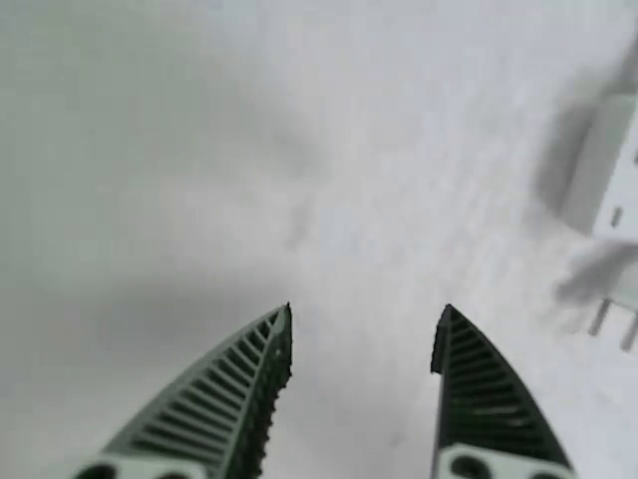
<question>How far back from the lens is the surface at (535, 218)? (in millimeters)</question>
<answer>174 millimeters</answer>
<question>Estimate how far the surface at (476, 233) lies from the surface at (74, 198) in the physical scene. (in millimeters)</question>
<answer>159 millimeters</answer>
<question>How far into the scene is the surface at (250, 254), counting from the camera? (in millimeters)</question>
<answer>186 millimeters</answer>
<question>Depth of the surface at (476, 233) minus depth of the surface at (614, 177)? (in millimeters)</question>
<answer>29 millimeters</answer>
